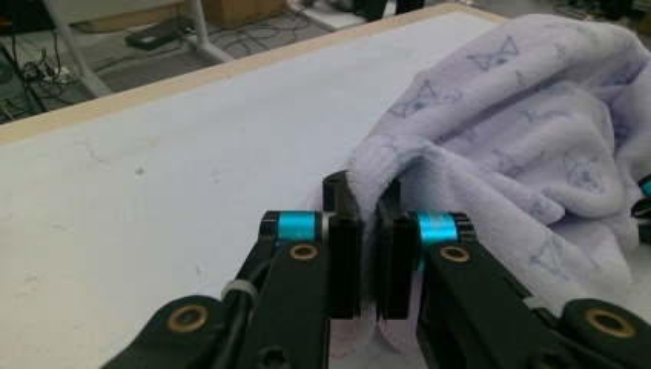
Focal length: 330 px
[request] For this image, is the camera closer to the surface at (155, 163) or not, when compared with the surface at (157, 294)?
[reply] no
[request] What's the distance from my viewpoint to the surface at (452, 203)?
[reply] 10.3 cm
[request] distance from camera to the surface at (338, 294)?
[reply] 8.3 cm
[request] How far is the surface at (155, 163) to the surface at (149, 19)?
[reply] 218.4 cm
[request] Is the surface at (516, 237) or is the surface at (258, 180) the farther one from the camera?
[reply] the surface at (258, 180)
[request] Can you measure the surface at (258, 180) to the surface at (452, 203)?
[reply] 15.9 cm
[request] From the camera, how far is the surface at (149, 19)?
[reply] 197.0 cm
